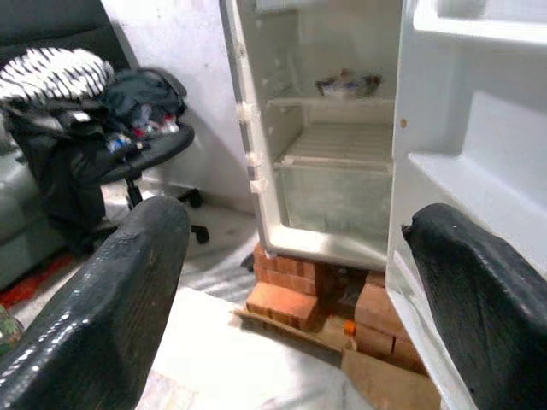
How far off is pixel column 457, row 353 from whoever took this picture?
around 79 mm
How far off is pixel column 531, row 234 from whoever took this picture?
around 368 mm
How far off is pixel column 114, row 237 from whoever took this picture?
around 71 mm
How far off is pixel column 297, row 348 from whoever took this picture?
around 963 mm
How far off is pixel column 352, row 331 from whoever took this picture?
around 962 mm
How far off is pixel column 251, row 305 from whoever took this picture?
around 1047 mm
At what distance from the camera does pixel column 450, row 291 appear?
around 80 mm
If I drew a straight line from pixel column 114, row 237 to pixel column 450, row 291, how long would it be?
around 77 mm
